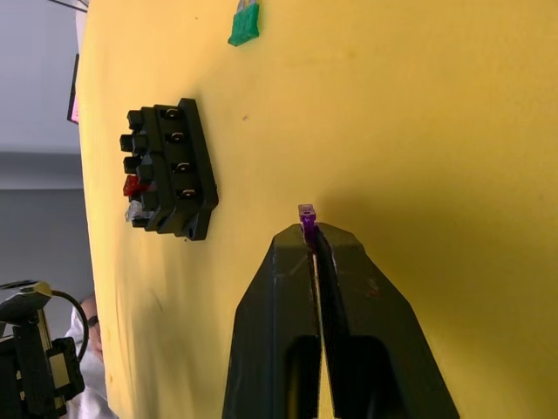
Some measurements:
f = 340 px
Comparing the fuse box at pixel x=169, y=171 with the surface at x=421, y=67, the nearer to the camera is the surface at x=421, y=67.
Seen from the camera, the surface at x=470, y=99 lies at a depth of 0.08 m.
From the camera, the surface at x=191, y=326 is more distant than the surface at x=492, y=149 by 0.14 m.
The depth of the surface at x=418, y=147 exceeds that of the surface at x=248, y=320 by 0.02 m.
